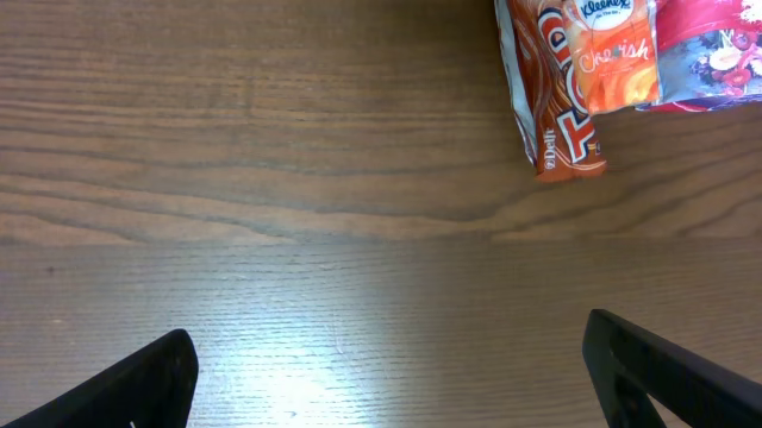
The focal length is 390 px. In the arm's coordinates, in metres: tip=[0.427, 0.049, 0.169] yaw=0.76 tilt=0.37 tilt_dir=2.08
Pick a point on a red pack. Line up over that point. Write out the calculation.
Red pack: at (714, 48)
Spot straight below the gripper: (354, 245)
Offset right in the image ≈ 0.203 m
Offset up in the image ≈ 0.122 m
Image right, in the arm's axes = (cos(yaw), sin(yaw)) = (cos(0.76), sin(0.76)) = (0.725, 0.689)
Image up, in the arm's axes = (-sin(yaw), cos(yaw)) = (-0.689, 0.725)
Move = offset right × image right + offset up × image up = 0.203 × (0.725, 0.689) + 0.122 × (-0.689, 0.725) = (0.063, 0.228) m
Goal = tip + move = (0.427, 0.049) + (0.063, 0.228) = (0.490, 0.277) m
Length of the move = √(0.063² + 0.228²) = 0.237 m
Already lined up (within 0.02 m)? 0.237 ≥ 0.02, so no
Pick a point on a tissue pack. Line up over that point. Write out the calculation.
Tissue pack: at (613, 48)
Spot straight below the gripper: (354, 245)
Offset right in the image ≈ 0.159 m
Offset up in the image ≈ 0.128 m
Image right, in the arm's axes = (cos(yaw), sin(yaw)) = (cos(0.76), sin(0.76)) = (0.725, 0.689)
Image up, in the arm's axes = (-sin(yaw), cos(yaw)) = (-0.689, 0.725)
Move = offset right × image right + offset up × image up = 0.159 × (0.725, 0.689) + 0.128 × (-0.689, 0.725) = (0.027, 0.202) m
Goal = tip + move = (0.427, 0.049) + (0.027, 0.202) = (0.454, 0.251) m
Length of the move = √(0.027² + 0.202²) = 0.204 m
Already lined up (within 0.02 m)? 0.204 ≥ 0.02, so no
